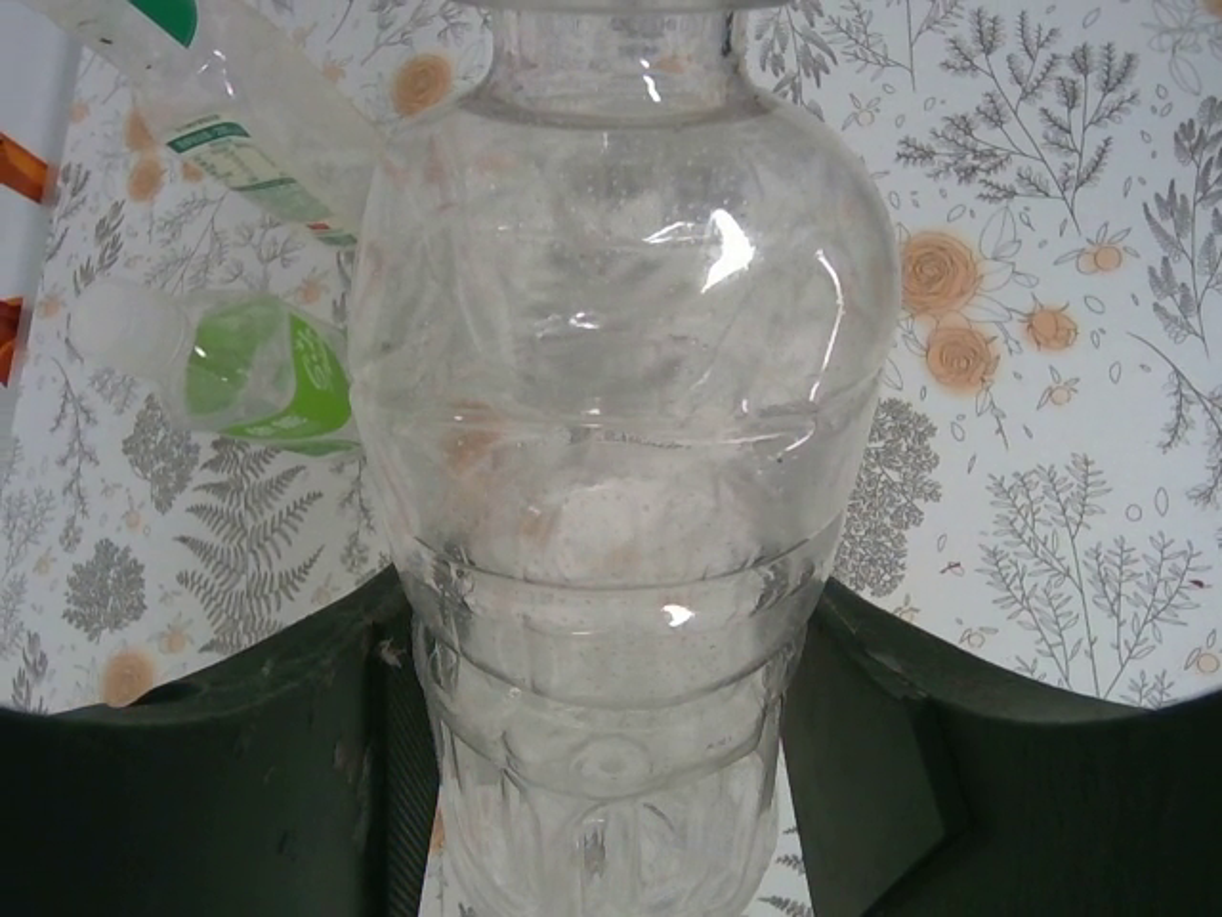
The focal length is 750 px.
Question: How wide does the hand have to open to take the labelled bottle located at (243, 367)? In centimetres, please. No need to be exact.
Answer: 6

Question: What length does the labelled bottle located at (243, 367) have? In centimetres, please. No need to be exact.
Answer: 11

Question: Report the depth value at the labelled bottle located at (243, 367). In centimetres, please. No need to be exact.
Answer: 30

